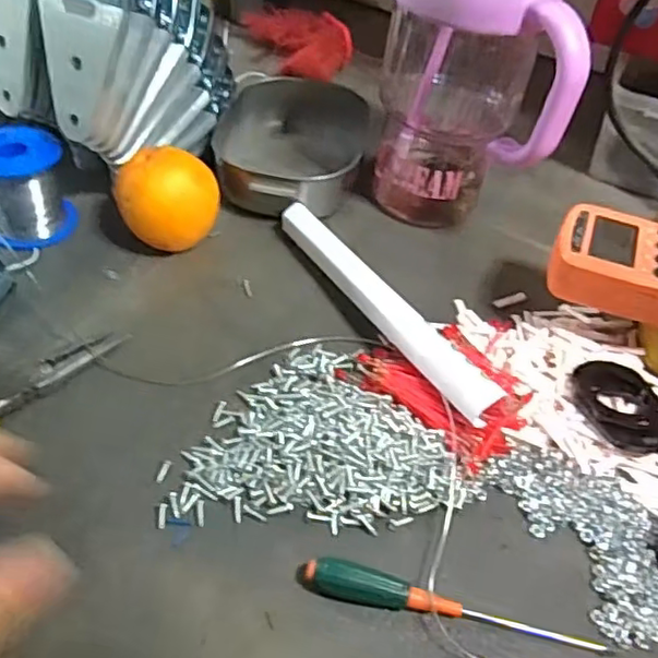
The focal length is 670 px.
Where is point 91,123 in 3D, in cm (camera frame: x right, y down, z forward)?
(-16.4, -14.1, 46.1)

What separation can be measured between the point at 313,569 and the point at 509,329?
222 millimetres

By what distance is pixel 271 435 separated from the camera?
38.4cm

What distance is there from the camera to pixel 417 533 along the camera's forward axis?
357mm

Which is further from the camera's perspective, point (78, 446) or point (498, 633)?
point (78, 446)

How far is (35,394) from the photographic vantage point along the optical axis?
39.3 centimetres

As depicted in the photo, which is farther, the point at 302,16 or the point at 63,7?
the point at 302,16

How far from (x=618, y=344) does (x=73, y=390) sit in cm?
35.8

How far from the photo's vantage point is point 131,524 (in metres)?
0.35

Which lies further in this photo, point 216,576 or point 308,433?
point 308,433

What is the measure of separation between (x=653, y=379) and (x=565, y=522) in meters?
0.13

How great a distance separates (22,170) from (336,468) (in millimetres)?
303

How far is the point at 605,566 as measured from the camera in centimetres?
35.0

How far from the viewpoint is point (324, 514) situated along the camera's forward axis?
35.7 cm

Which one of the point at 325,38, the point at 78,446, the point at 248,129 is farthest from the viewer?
the point at 325,38

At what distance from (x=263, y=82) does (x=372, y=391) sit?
0.33 metres

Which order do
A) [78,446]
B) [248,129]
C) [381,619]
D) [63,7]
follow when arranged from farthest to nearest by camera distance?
[248,129], [63,7], [78,446], [381,619]

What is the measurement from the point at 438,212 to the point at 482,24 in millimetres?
157

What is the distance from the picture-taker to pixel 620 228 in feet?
1.43

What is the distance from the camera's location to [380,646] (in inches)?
12.49

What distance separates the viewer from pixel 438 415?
15.56 inches

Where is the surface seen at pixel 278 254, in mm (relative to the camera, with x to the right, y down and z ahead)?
(-37, -55, 496)

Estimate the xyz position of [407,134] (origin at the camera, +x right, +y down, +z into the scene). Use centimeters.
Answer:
(6.0, -14.9, 51.7)
